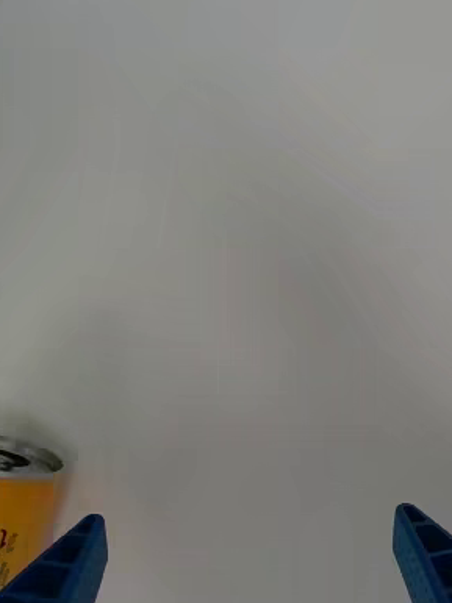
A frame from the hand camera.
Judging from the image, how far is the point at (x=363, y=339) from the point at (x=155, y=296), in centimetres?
About 8.4 cm
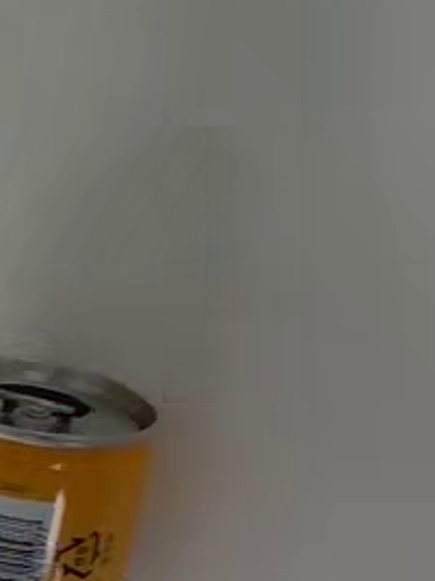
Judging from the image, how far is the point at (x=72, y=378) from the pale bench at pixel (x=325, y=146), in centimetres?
About 7.4 cm
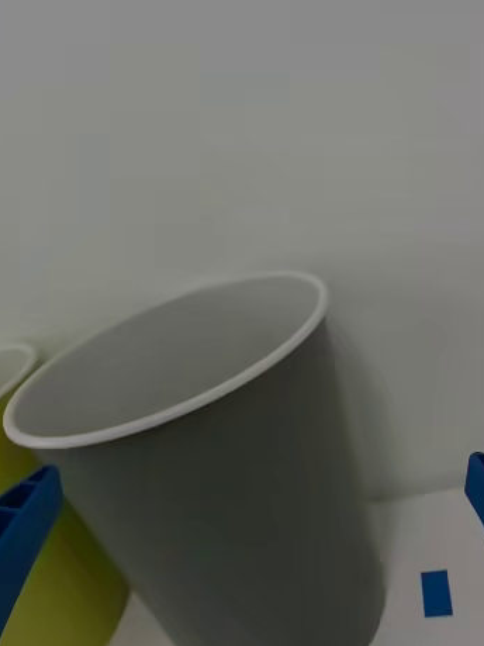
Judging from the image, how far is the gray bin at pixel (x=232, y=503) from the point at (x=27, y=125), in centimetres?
About 30.1 cm
